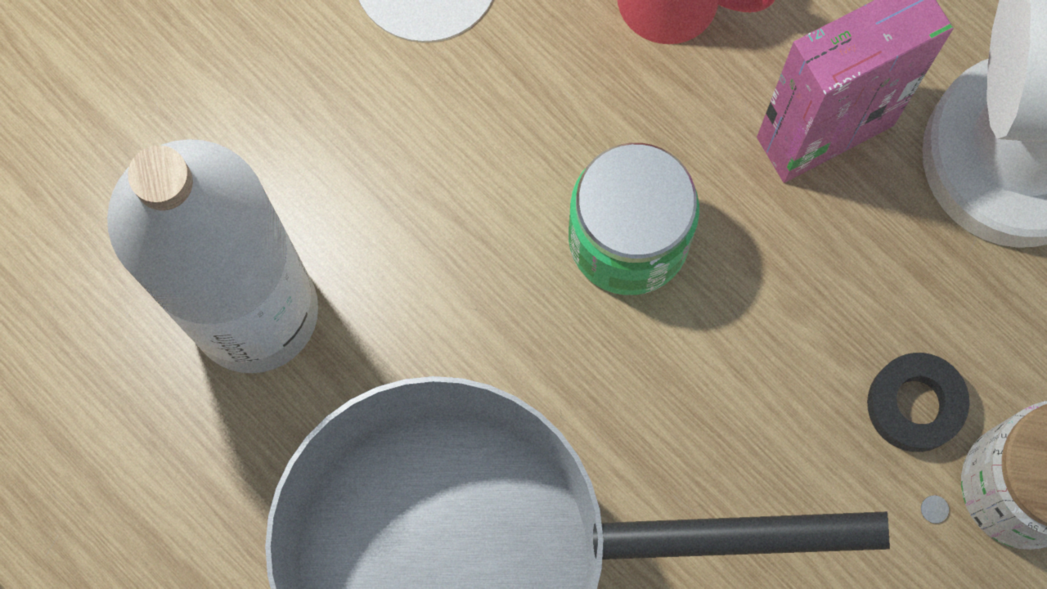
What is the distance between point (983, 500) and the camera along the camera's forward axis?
1110mm

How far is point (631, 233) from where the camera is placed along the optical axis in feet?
3.630

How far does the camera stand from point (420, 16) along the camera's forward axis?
48.70 inches

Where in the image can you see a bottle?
(213, 254)

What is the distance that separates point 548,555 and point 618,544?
0.119 meters

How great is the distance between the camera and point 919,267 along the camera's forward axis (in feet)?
3.928

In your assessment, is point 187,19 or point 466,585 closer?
point 466,585

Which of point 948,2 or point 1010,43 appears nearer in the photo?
point 1010,43

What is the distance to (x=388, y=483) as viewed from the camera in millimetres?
1162

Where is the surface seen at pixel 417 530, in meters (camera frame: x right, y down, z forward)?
(-0.069, 0.155, 1.155)

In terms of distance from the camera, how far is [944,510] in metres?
1.157

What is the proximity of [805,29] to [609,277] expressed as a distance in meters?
0.240

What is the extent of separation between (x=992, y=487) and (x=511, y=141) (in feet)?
1.301

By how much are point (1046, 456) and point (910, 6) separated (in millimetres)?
281

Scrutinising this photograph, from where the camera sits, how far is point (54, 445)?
1.173 m

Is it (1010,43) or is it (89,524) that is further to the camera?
(89,524)

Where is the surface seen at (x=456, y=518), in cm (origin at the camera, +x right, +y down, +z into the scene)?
(-4.4, 14.7, 115.6)

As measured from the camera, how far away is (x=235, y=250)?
3.117 ft
